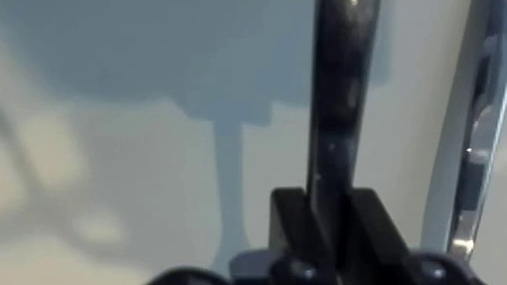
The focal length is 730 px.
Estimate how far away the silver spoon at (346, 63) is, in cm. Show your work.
Real size: about 1.2 cm
Edges: (313, 59), (370, 66)
Size in pixels = sqrt((370 - 313)^2 + (66 - 59)^2) = 57 px
Depth = focal length * real size / size in pixels = 730 * 1.2 / 57 = 15.4 cm
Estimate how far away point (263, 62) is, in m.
0.229
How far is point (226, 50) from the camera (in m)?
0.231
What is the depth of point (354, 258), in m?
0.155
